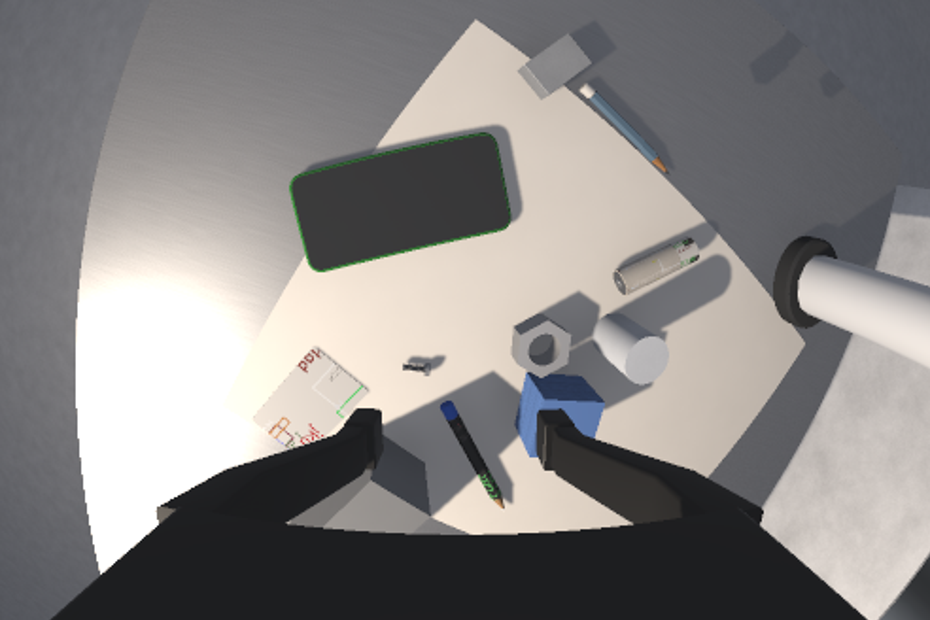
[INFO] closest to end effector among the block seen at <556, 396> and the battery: the block
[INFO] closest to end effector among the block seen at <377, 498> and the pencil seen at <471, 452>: the block
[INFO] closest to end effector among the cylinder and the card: the cylinder
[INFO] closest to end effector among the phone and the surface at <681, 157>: the phone
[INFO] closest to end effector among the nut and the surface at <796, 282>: the nut
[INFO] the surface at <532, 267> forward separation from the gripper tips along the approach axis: 18 centimetres
